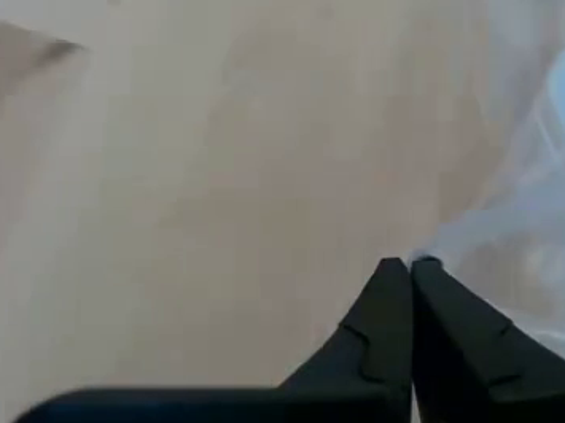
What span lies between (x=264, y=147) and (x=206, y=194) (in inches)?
1.02

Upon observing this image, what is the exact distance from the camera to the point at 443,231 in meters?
0.18

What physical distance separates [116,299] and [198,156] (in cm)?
5.2

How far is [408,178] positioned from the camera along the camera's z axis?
18.3 cm

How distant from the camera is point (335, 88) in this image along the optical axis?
190mm

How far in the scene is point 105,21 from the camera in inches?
7.45

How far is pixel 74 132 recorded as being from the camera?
179mm

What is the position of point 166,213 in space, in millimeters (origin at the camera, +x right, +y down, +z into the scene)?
(-37, 1, 175)

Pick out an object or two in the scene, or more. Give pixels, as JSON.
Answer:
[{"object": "clear bag", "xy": [553, 201]}]

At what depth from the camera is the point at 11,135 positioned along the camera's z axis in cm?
17.8

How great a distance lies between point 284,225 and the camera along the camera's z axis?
0.18 m

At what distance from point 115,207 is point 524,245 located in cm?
14.2

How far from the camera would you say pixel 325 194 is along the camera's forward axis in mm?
180

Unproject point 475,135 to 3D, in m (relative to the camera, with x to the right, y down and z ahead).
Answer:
(0.074, -0.029, 0.189)

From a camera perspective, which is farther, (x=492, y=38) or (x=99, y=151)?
(x=492, y=38)

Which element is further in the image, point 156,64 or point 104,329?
point 156,64

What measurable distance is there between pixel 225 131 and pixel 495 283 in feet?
0.36
